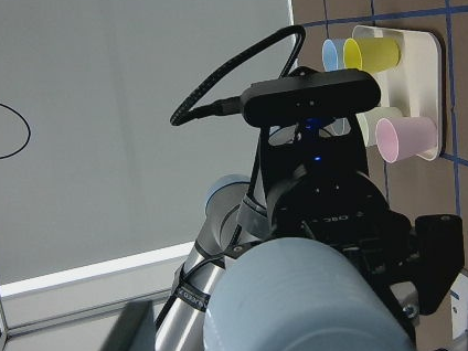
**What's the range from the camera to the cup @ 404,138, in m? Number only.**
0.845

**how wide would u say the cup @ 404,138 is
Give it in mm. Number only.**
67

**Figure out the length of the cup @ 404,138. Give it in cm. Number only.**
10.0

